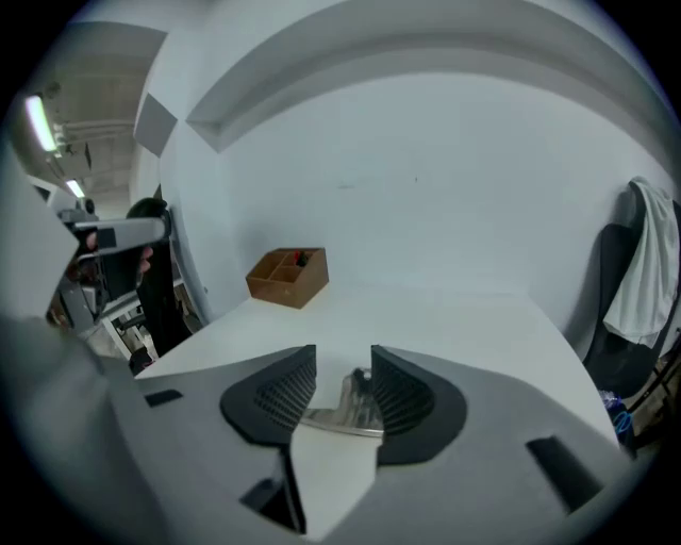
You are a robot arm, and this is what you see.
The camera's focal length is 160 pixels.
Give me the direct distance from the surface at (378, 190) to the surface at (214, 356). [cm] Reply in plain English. It's about 54.1 cm.
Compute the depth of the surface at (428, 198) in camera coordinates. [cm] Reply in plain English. The depth is 33.9 cm.
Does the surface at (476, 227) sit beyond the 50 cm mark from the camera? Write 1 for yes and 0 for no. 0
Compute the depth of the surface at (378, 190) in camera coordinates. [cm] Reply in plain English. I'd say 37.6 cm.
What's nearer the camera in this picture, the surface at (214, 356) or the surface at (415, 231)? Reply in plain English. the surface at (214, 356)
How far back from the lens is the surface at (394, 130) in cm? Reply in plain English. Roughly 30.5 cm.
